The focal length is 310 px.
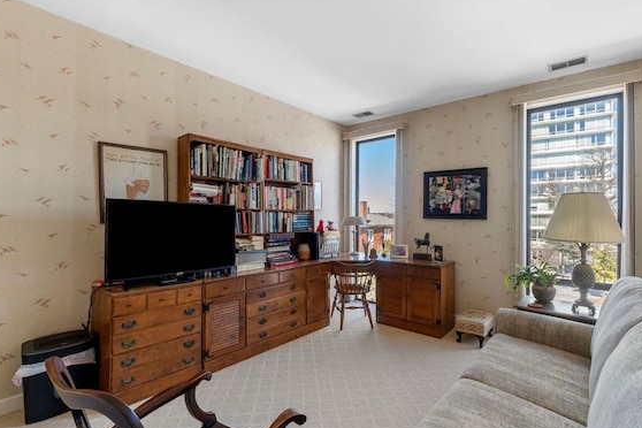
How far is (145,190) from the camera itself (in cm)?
272

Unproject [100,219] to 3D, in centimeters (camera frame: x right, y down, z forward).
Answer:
(-173, 4, 250)

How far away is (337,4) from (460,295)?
324 cm

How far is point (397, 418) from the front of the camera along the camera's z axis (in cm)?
197

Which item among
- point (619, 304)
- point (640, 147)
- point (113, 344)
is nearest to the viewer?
point (619, 304)

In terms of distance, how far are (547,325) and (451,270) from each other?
165 cm

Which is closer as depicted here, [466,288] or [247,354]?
[247,354]

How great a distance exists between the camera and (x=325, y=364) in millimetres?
2713

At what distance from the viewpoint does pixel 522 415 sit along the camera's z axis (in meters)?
1.21

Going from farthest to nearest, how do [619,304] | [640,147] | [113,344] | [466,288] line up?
[466,288] > [640,147] > [113,344] > [619,304]

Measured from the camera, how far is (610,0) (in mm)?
1967

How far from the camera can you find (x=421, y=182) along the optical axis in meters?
3.98

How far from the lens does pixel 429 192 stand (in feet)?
12.7

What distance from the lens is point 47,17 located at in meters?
2.31

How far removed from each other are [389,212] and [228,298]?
257cm

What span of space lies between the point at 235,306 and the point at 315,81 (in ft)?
7.89

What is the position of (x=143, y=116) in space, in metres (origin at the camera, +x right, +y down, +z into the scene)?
(-1.54, -0.84, 2.75)

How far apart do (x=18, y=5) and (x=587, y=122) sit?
481 centimetres

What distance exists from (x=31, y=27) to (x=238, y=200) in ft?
6.21

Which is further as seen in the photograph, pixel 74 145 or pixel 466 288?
pixel 466 288

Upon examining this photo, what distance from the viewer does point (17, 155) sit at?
2187 millimetres

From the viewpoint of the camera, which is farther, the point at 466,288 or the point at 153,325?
the point at 466,288

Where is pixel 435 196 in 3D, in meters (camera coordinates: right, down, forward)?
(1.46, -0.22, 3.83)
